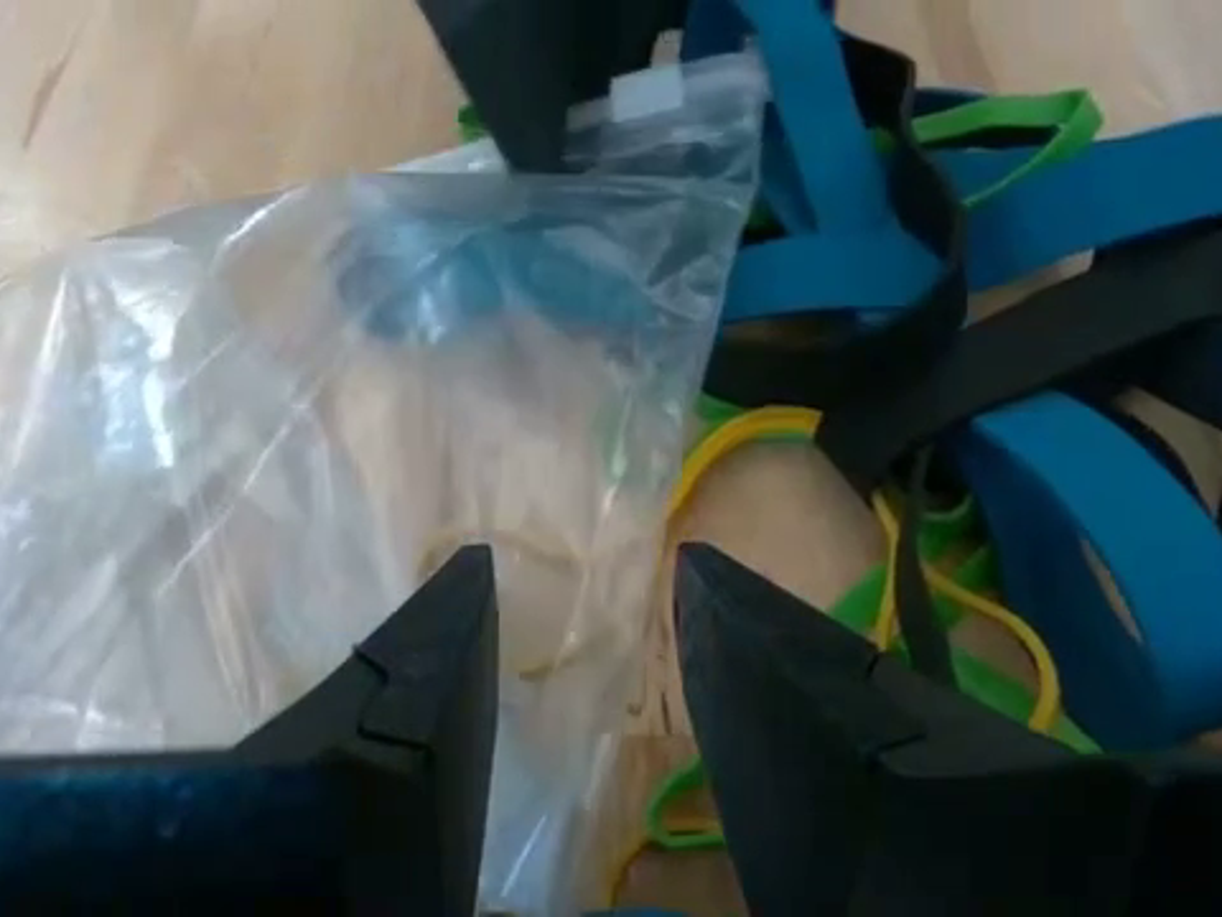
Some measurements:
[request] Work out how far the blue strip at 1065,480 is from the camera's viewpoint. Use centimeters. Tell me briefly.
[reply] Along the camera's viewing axis, the blue strip at 1065,480 is 11.7 centimeters out.
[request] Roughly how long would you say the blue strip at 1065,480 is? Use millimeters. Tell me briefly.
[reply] At its longest, the blue strip at 1065,480 measures roughly 50 millimeters.
